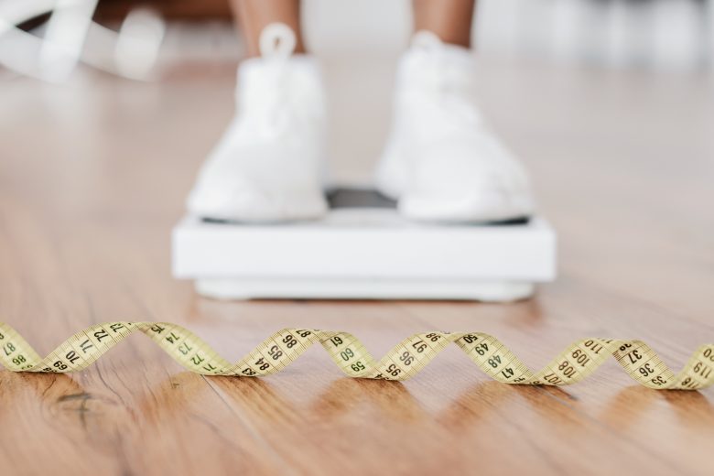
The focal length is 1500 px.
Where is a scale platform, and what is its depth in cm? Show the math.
Pixel: (364, 254)
Endpoints: (175, 254), (554, 257)
Size in pixels = √((554 - 175)² + (257 - 254)²) = 379 px
Real size ≈ 28.3 cm
Distance from the camera = focal length × real size / size in pixels = 1500 × 28.3 / 379 = 112.0 cm
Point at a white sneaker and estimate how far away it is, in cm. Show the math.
Pixel: (269, 141)
Endpoints: (247, 220), (293, 33)
Size in pixels = √((293 - 247)² + (220 - 33)²) = 193 px
Real size ≈ 15.4 cm
Distance from the camera = focal length × real size / size in pixels = 1500 × 15.4 / 193 = 119.7 cm
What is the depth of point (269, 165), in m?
1.167
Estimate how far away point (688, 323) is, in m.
1.061
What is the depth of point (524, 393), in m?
0.932
